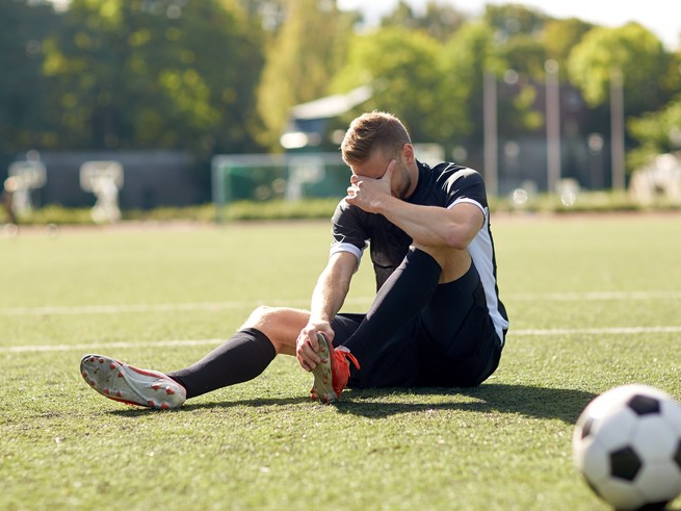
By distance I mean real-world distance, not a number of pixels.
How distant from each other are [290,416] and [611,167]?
70058mm

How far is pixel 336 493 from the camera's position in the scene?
330 centimetres

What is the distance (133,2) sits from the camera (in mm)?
63568

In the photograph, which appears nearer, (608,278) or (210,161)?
(608,278)

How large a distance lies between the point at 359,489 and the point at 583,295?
23.7 feet

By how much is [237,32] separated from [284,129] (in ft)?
22.6

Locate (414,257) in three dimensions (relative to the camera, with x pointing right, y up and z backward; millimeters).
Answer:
(294, -8, -4418)

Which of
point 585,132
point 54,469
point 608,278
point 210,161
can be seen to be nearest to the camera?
point 54,469

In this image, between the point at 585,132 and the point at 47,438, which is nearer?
the point at 47,438

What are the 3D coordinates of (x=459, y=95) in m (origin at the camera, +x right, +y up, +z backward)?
(7.10, 9.60, -66.54)

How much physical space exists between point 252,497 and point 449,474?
0.64 m

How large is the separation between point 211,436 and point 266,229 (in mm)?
29209

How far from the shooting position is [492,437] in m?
4.01

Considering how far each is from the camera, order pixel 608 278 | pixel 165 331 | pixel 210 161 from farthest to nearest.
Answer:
pixel 210 161
pixel 608 278
pixel 165 331

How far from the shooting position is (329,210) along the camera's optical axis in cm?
3684

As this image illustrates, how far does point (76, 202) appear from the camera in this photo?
2262 inches

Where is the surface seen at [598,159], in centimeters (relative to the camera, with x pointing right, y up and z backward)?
(1669, 619, -7198)

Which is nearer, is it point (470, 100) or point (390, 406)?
point (390, 406)

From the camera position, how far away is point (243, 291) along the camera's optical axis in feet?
38.2

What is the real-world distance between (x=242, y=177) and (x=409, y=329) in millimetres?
33367

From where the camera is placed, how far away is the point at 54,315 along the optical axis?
9617mm

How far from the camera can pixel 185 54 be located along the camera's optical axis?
6632cm

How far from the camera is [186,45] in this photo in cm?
6607
